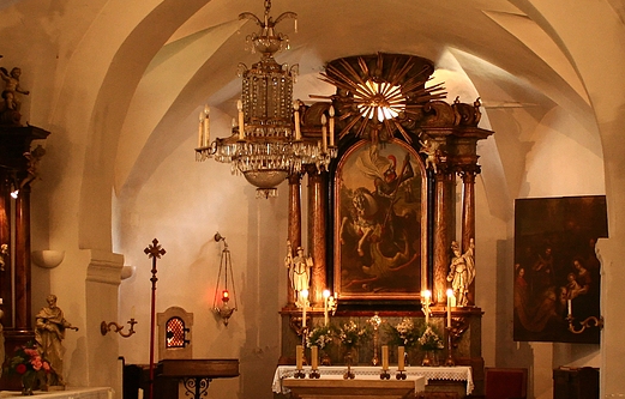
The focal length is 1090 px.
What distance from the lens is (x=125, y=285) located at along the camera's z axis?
14096 millimetres

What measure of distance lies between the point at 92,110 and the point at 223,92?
538 cm

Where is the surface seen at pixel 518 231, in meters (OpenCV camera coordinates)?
(2.49, 0.39, 13.05)

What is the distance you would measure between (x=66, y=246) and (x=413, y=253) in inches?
260

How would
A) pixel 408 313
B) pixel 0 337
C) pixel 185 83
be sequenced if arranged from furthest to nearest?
pixel 408 313 → pixel 185 83 → pixel 0 337

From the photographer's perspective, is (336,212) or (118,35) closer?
(118,35)

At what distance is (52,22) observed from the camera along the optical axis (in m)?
9.33

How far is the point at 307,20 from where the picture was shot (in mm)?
12327

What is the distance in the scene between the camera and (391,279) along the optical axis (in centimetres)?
1489

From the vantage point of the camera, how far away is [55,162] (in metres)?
9.42

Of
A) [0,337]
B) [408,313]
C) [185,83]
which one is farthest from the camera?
[408,313]

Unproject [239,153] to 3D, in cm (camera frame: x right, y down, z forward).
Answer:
(-60, -37, 905)

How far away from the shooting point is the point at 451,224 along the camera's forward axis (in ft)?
48.5

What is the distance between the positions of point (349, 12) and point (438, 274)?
4005 mm

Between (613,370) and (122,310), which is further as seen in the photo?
(122,310)

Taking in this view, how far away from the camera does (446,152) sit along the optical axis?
14.8 m

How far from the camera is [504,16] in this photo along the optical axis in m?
11.0

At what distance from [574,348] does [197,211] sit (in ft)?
18.0

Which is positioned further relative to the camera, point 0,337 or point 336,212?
point 336,212

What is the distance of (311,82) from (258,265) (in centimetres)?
279

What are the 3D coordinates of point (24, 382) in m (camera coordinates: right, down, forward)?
(-2.21, 1.41, 8.35)

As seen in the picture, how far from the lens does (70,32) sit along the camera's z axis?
941 centimetres

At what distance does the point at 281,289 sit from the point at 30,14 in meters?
7.71
